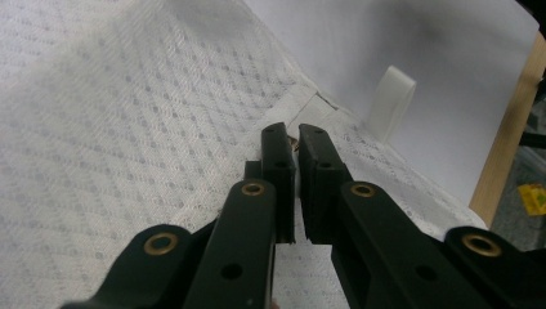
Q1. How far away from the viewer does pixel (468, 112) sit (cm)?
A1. 16.3cm from the camera.

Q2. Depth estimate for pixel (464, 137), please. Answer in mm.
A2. Its depth is about 156mm.

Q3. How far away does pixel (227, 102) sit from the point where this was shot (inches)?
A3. About 4.7in from the camera.

